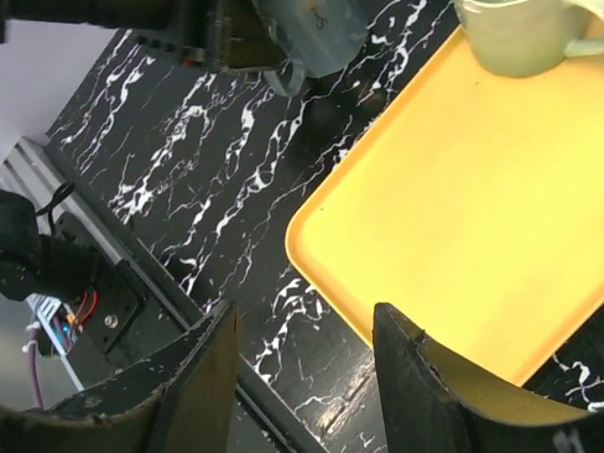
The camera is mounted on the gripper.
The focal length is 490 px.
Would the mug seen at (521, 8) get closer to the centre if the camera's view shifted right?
yes
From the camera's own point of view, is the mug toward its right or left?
right
